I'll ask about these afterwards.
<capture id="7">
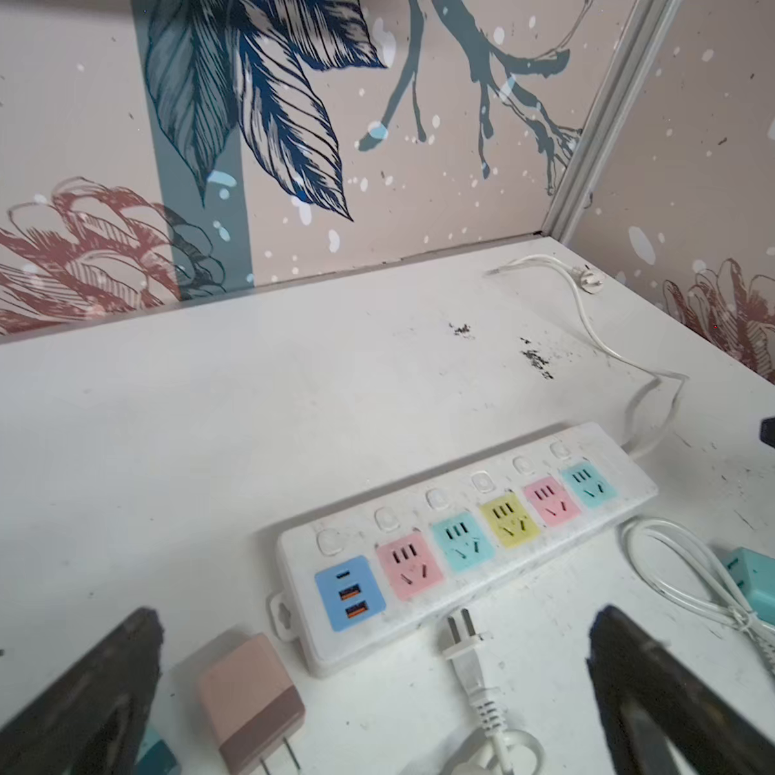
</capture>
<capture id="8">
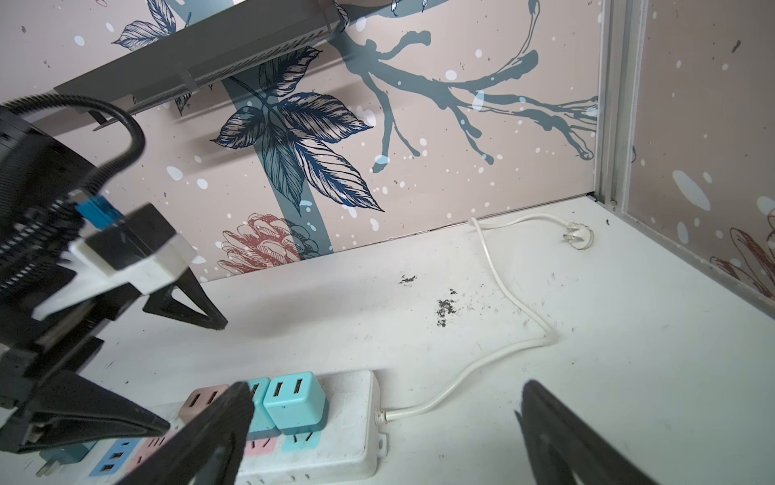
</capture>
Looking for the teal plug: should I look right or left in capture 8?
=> left
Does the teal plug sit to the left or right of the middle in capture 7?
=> right
